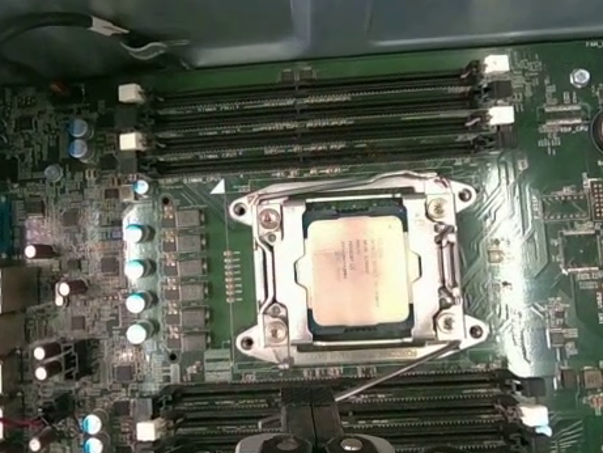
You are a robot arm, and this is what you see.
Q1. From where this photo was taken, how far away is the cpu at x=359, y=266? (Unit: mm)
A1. 211

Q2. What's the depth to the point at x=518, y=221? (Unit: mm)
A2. 218

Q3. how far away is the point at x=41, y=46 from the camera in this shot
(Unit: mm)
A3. 184

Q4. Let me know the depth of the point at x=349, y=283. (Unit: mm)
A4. 211

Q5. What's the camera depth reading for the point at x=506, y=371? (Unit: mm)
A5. 214

